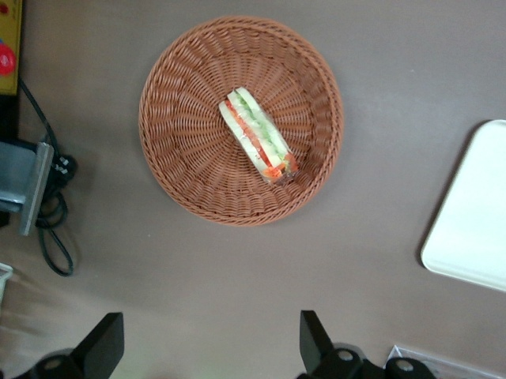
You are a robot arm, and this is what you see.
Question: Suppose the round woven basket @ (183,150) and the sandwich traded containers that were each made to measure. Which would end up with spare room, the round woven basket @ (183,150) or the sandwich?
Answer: the sandwich

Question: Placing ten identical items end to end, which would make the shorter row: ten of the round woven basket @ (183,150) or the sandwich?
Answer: the sandwich

